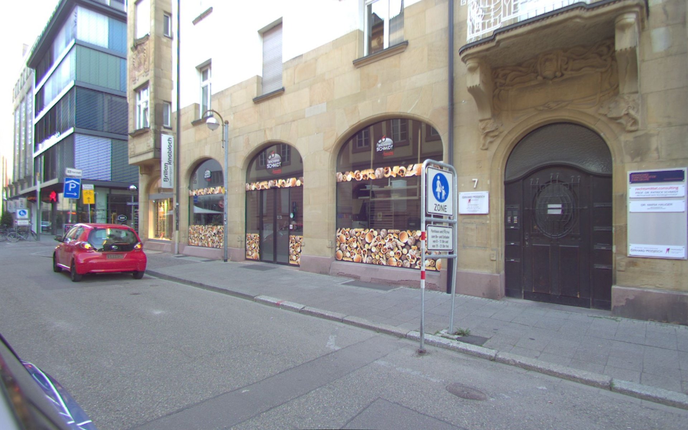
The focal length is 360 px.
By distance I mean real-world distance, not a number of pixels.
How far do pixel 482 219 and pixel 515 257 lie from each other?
0.86 m

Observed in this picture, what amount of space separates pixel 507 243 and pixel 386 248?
2.61m

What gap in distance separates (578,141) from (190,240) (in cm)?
1398

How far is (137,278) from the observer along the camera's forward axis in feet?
31.8

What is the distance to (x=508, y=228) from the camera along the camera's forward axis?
6.51 m

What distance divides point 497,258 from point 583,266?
1.26 m

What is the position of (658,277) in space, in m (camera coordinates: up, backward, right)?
(-0.85, -4.93, 4.40)

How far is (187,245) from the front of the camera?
47.7 ft

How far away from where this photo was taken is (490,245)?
640cm

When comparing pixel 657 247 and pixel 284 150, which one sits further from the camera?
pixel 284 150

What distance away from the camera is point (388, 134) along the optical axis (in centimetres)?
989

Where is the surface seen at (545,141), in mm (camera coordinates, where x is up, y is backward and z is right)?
(1831, -9366, 5429)

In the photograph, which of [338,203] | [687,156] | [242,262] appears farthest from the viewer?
[242,262]

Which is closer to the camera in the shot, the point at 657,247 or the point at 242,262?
the point at 657,247

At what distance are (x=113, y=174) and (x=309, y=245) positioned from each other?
24.4 m

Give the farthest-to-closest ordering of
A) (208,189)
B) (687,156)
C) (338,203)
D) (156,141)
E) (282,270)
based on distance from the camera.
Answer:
(156,141) > (208,189) > (282,270) > (338,203) > (687,156)

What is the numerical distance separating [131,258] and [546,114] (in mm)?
9981

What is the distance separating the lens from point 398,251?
312 inches

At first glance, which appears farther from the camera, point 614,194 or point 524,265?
point 524,265

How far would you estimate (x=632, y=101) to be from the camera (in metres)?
5.06

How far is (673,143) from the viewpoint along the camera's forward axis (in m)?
4.83

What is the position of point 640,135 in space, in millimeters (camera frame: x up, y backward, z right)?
(1064, -5029, 4250)

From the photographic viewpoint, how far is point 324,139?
9177mm
